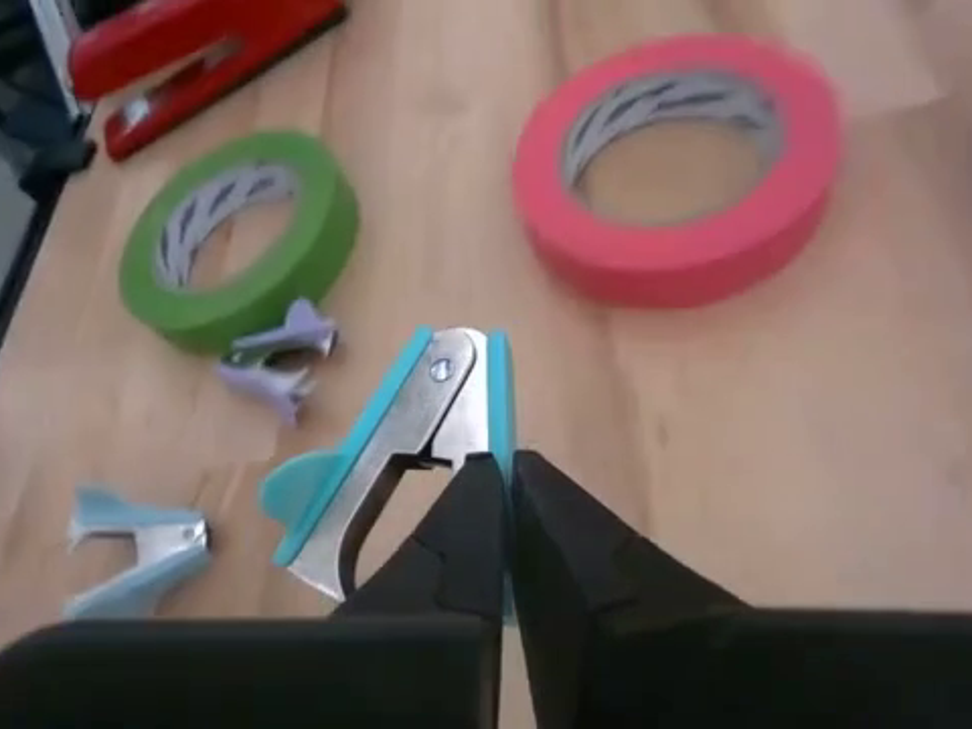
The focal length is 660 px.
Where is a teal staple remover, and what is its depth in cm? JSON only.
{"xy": [436, 418], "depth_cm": 12.3}
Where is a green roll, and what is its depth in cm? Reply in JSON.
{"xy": [274, 165], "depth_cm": 33.4}
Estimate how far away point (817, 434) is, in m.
0.202
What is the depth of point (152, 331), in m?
0.308
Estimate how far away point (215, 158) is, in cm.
35.0
